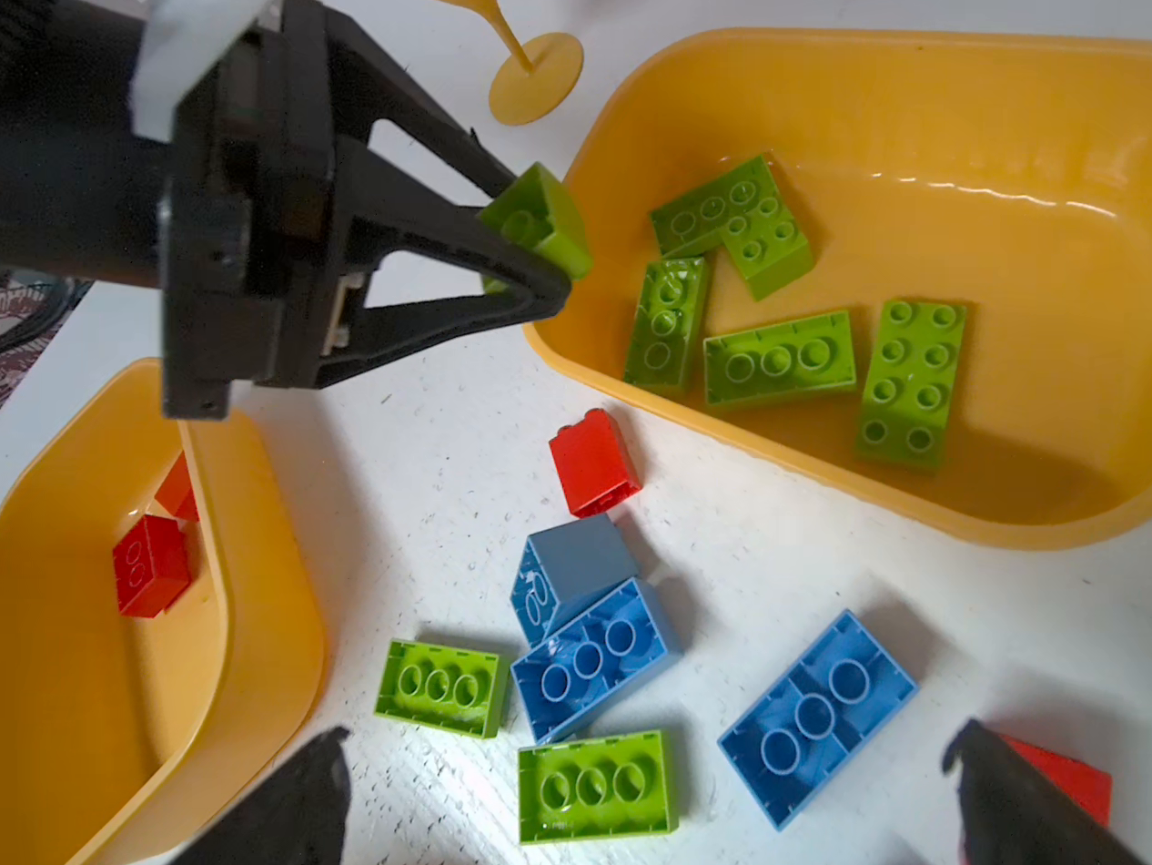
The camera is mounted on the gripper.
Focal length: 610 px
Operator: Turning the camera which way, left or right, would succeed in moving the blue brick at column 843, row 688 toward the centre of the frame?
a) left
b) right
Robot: b)
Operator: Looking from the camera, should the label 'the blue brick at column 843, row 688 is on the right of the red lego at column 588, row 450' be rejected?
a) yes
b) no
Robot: b)
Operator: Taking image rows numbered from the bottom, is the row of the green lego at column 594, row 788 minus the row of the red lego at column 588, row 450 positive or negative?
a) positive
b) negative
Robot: b)
